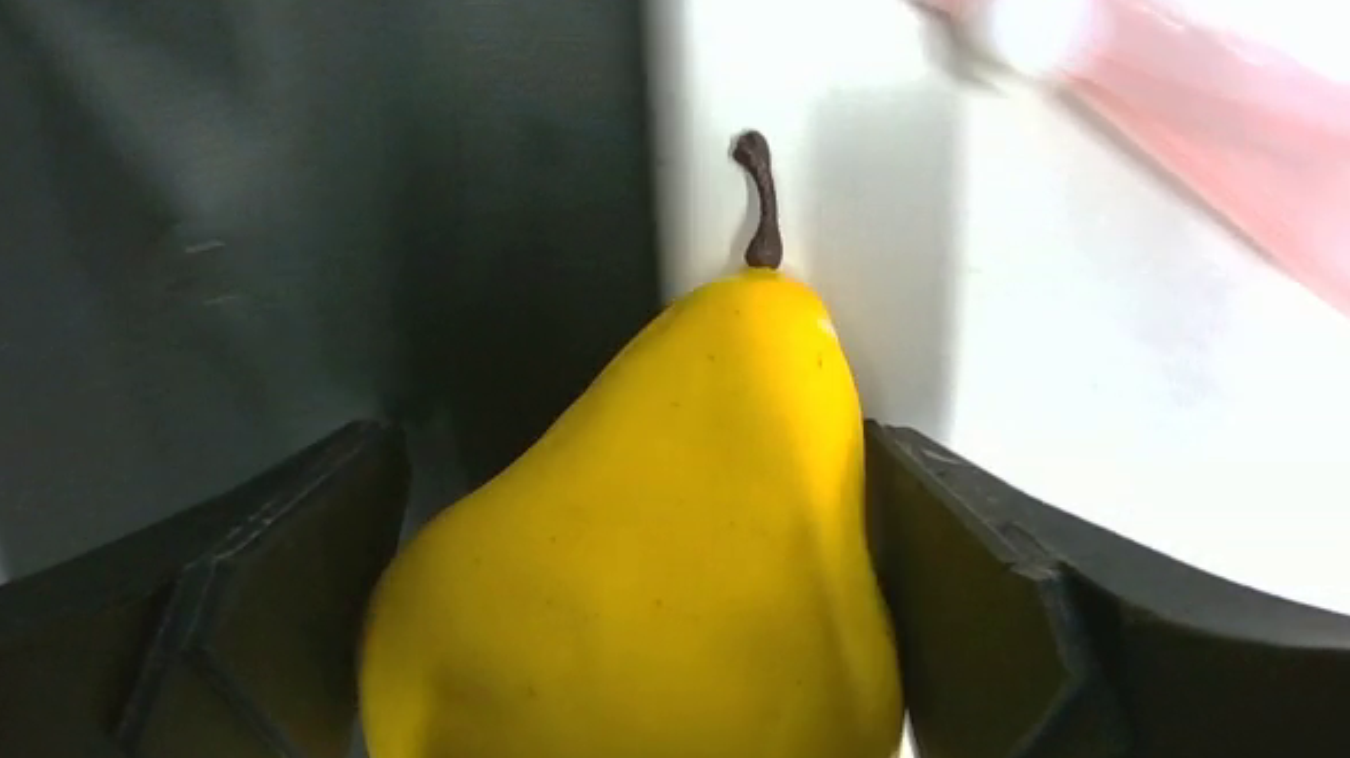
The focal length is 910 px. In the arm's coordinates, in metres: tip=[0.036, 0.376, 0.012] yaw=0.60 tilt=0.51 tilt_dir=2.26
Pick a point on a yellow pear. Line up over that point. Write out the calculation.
Yellow pear: pixel (650, 458)
Going straight down, the gripper lands at: (615, 430)
Offset right in the picture ≈ 0.007 m
Offset up in the picture ≈ 0.010 m, ignoring height (the point only appears below the landing spot because of the viewpoint)
Picture right, in the arm's axes = (cos(yaw), sin(yaw)) = (cos(0.60), sin(0.60)) = (0.825, 0.565)
Picture up, in the arm's axes = (-sin(yaw), cos(yaw)) = (-0.565, 0.825)
Move = offset right × picture right + offset up × picture up = 0.007 × (0.825, 0.565) + 0.010 × (-0.565, 0.825) = (0.000, 0.012) m
Target = tip + move = (0.036, 0.376) + (0.000, 0.012) = (0.036, 0.388) m
Length of the move = √(0.000² + 0.012²) = 0.012 m
Lined up before the move (within 0.02 m)? 0.012 < 0.02, so yes
